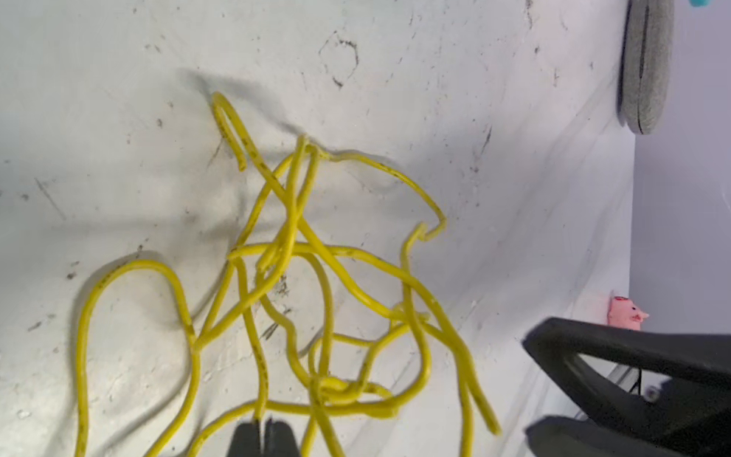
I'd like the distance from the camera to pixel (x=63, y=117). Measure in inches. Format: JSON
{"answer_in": 4.5}

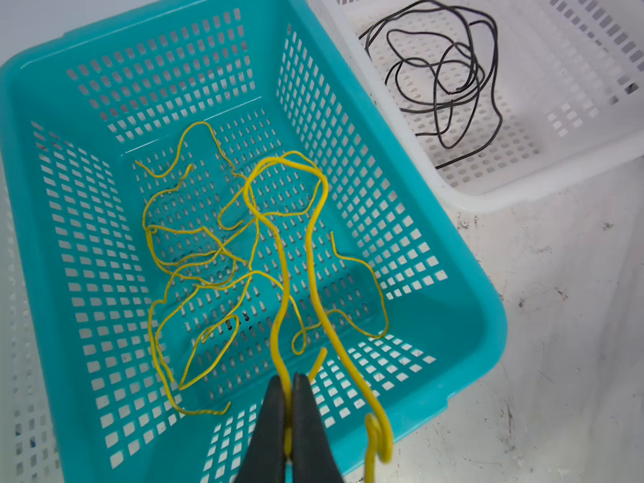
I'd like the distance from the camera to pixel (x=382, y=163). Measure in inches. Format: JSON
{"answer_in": 8.2}

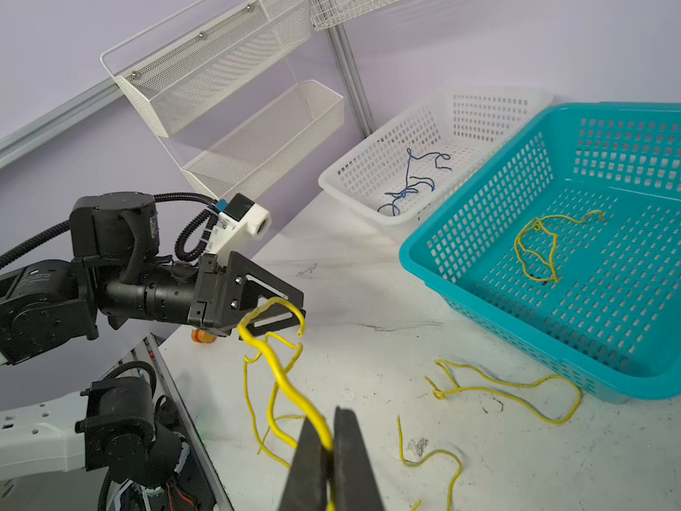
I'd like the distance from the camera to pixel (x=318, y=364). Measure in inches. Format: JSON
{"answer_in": 18.9}

